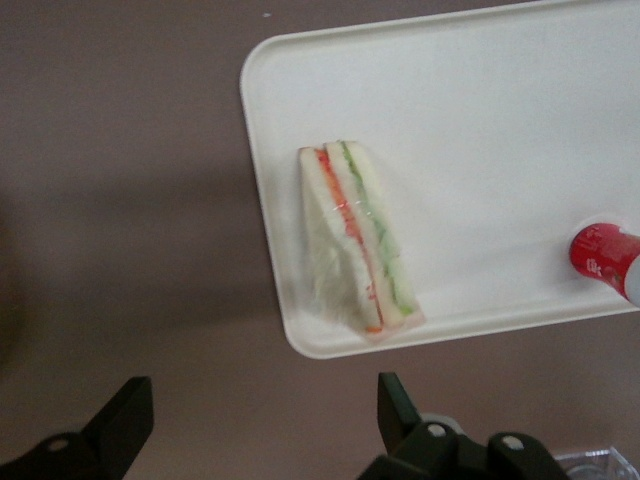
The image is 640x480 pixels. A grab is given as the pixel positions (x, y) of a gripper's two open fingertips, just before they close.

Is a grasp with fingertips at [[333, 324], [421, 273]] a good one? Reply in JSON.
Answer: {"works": true}

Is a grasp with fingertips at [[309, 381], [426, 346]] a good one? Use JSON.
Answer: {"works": false, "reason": "misses"}

